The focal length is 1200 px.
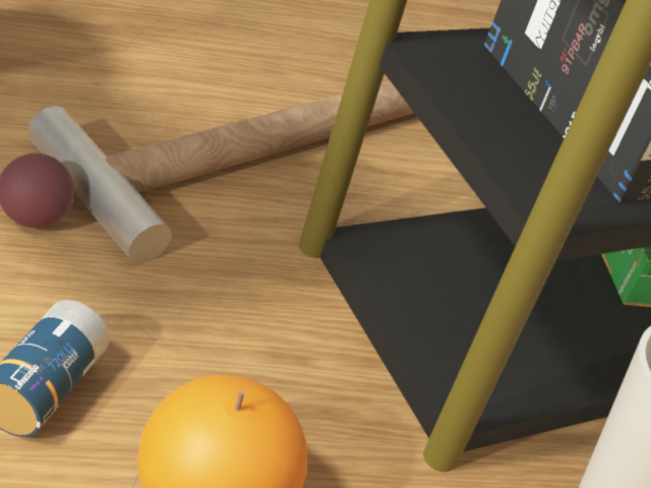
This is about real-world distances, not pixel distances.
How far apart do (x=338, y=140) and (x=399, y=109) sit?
0.547ft

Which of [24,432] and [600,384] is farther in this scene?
[600,384]

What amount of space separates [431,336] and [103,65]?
29.3 cm

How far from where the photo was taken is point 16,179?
62.1cm

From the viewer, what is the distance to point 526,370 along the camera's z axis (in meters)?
0.632

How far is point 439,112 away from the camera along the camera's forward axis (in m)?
0.555

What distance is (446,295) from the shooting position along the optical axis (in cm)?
66.2

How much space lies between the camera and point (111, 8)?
825 millimetres

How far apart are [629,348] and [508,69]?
0.179 meters

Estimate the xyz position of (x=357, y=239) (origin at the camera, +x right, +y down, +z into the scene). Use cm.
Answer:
(1.8, -0.3, 68.0)

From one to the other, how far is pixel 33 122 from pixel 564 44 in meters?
0.305

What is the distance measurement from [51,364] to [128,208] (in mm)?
124

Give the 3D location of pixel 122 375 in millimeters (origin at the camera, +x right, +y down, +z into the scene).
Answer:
(-99, 64, 585)

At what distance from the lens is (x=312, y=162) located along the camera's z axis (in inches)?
29.46

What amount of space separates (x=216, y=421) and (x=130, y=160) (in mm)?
223

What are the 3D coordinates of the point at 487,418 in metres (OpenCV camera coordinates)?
(0.081, 0.087, 0.600)

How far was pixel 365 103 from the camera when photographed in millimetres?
612

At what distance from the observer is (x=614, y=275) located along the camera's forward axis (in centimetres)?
70.4

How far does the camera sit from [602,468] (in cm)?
56.5
